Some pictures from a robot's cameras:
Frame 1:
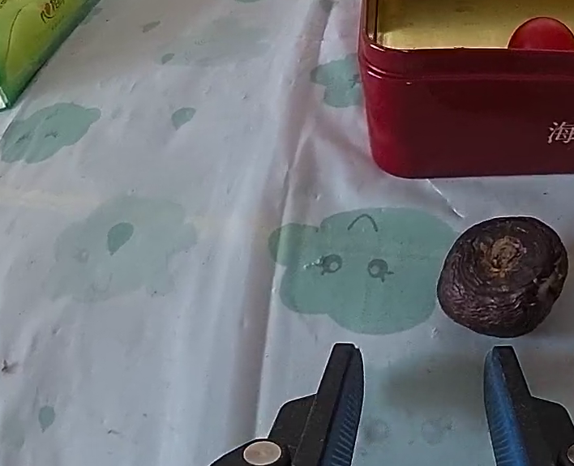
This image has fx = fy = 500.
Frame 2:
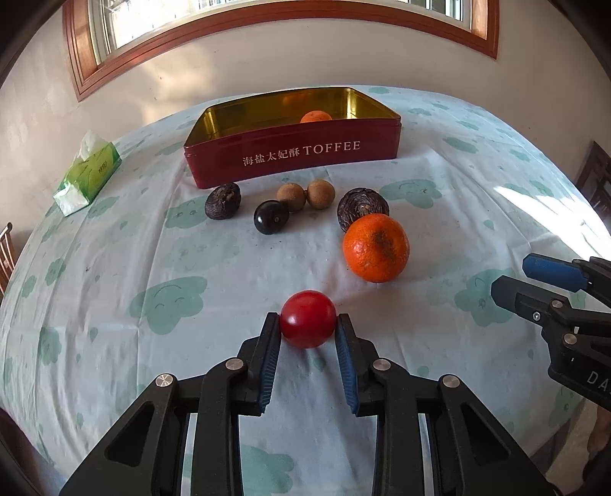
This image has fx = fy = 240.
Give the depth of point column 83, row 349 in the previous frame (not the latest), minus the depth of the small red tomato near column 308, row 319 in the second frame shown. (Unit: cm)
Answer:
5.4 centimetres
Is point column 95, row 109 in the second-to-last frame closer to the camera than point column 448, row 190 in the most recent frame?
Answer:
No
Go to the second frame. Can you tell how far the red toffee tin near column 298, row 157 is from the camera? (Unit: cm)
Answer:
22.2 centimetres
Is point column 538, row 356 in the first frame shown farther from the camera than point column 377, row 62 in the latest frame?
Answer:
No
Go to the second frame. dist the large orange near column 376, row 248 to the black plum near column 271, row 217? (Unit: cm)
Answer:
8.0 centimetres
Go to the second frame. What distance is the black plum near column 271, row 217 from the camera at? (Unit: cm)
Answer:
16.7 centimetres
